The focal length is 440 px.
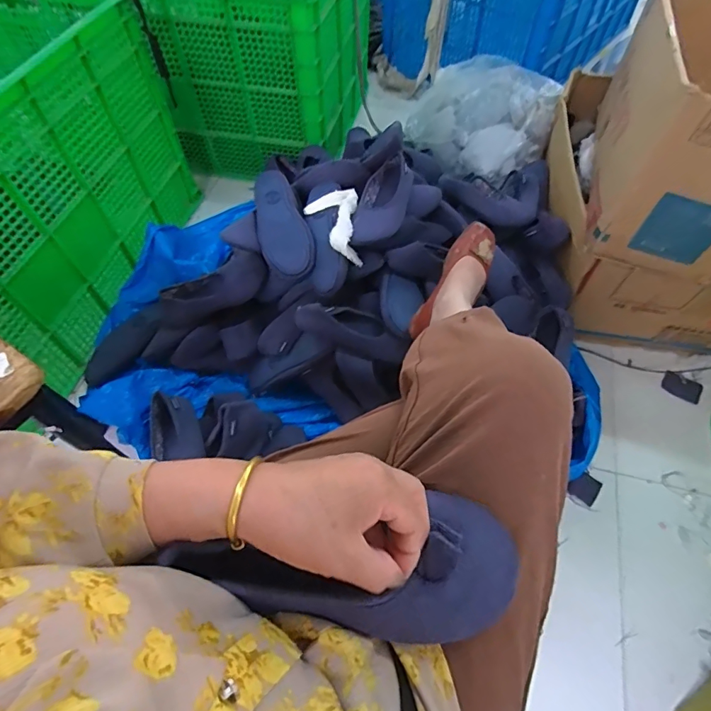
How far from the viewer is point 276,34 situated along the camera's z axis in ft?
3.450

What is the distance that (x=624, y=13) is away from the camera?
1893mm

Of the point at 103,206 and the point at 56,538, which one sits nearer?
the point at 56,538

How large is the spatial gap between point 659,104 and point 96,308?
119.9 centimetres

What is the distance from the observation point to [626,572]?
841 millimetres

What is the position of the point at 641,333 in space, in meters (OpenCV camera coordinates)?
(0.672, -0.051, 1.039)

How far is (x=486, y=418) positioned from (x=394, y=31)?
1976mm

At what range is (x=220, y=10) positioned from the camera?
3.442 feet

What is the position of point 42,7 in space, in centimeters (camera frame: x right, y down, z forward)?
(-74.6, -83.0, 105.3)

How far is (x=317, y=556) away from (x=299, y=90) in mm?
1210

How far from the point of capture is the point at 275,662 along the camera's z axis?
240 mm

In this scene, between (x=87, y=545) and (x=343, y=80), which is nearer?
(x=87, y=545)

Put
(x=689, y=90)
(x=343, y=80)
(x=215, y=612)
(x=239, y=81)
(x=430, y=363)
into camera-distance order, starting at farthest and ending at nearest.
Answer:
(x=343, y=80)
(x=239, y=81)
(x=689, y=90)
(x=430, y=363)
(x=215, y=612)

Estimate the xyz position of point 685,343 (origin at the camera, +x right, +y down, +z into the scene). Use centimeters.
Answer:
(78.4, -2.9, 104.8)

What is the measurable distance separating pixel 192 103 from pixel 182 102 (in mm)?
29

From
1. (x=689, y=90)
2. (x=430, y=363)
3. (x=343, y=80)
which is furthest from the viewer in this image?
(x=343, y=80)

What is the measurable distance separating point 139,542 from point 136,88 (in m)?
1.145

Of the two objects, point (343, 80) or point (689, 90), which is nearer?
point (689, 90)

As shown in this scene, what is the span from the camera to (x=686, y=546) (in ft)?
2.824

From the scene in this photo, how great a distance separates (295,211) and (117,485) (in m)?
0.727

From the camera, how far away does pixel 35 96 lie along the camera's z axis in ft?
2.569

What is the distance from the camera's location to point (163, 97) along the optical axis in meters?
1.141

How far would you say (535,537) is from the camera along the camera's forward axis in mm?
331
